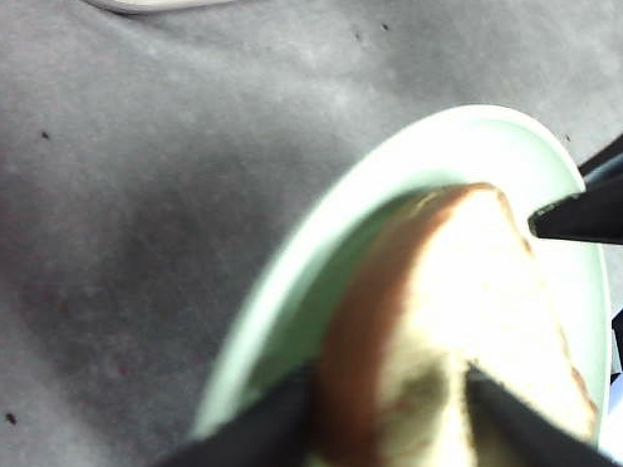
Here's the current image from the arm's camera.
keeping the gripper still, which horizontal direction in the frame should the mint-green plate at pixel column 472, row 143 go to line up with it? left
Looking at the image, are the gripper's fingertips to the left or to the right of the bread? left
